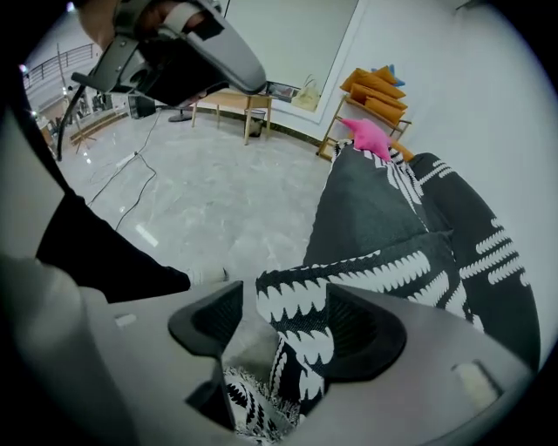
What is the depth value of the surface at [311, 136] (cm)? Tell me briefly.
Along the camera's viewing axis, the surface at [311, 136] is 150.9 centimetres out.
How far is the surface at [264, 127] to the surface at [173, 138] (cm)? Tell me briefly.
The estimated distance from the surface at [173, 138] to the surface at [264, 127] is 114.8 centimetres.
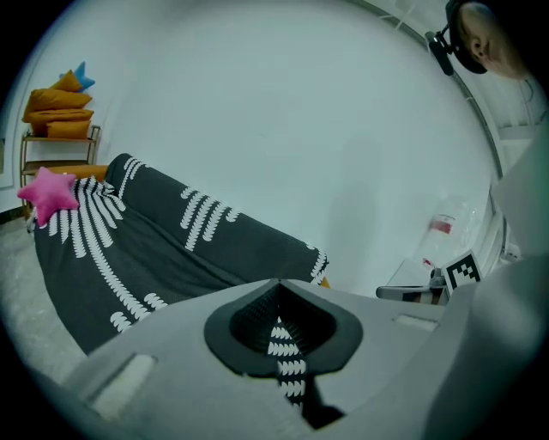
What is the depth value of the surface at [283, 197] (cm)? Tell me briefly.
Along the camera's viewing axis, the surface at [283, 197] is 58.5 centimetres out.
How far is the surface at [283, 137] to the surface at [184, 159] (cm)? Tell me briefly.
The estimated distance from the surface at [184, 159] to the surface at [283, 137] is 47.1 centimetres.
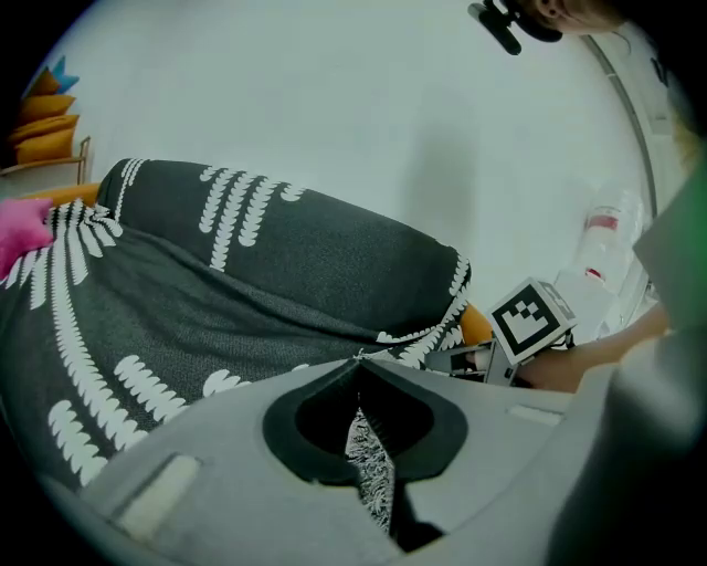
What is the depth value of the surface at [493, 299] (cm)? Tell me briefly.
Along the camera's viewing axis, the surface at [493, 299] is 55.8 centimetres out.
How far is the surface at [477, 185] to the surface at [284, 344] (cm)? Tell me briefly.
The estimated distance from the surface at [284, 344] to the surface at [477, 185] is 63.8 centimetres.
